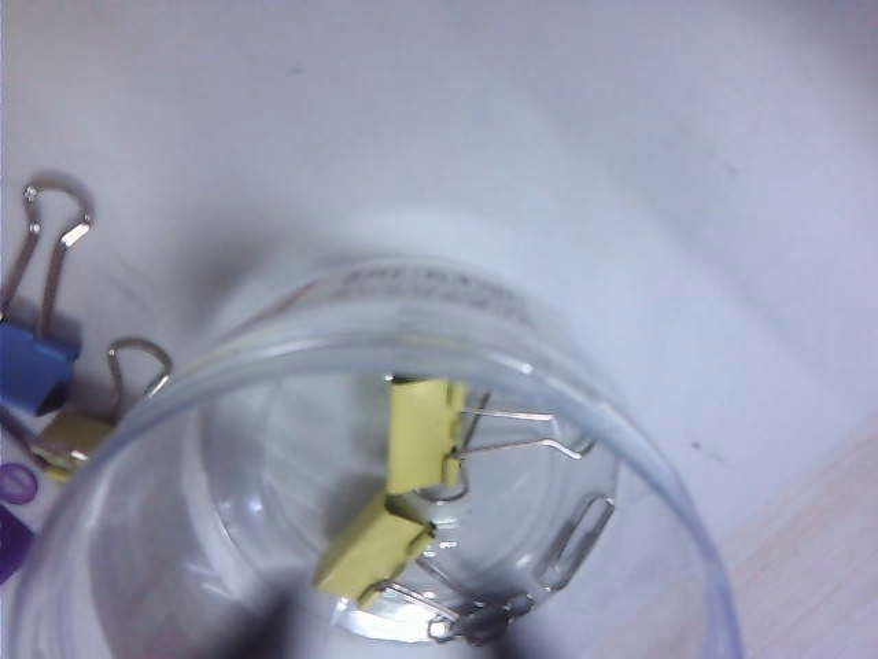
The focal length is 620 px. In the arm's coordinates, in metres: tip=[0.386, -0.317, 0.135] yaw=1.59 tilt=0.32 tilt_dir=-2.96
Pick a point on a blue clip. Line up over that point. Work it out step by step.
Blue clip: at (34, 360)
Going straight down, the gripper lands at: (419, 467)
Error right in the image ≈ -0.082 m
Error up in the image ≈ 0.023 m
Image right, in the arm's axes = (cos(yaw), sin(yaw)) = (cos(1.59), sin(1.59)) = (-0.019, 1.000)
Image up, in the arm's axes = (-sin(yaw), cos(yaw)) = (-1.000, -0.019)
Move = error right × image right + error up × image up = -0.082 × (-0.019, 1.000) + 0.023 × (-1.000, -0.019) = (-0.021, -0.082) m
New position = tip + move = (0.386, -0.317) + (-0.021, -0.082) = (0.365, -0.399) m
Distance to move = √((-0.021)² + (-0.082)²) = 0.085 m
Already lined up (within 0.02 m)? 0.085 ≥ 0.02, so no
